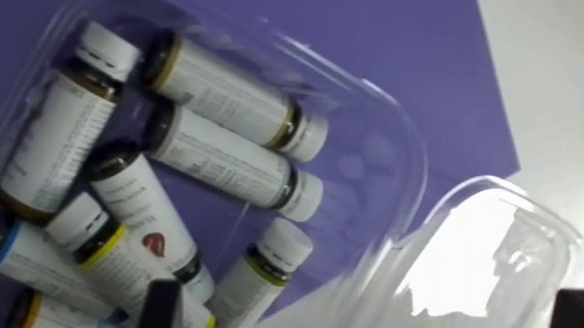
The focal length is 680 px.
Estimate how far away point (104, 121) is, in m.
0.260
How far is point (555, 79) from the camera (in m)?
0.337
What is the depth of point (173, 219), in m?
0.281
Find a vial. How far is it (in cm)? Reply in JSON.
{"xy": [189, 75], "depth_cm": 25.8}
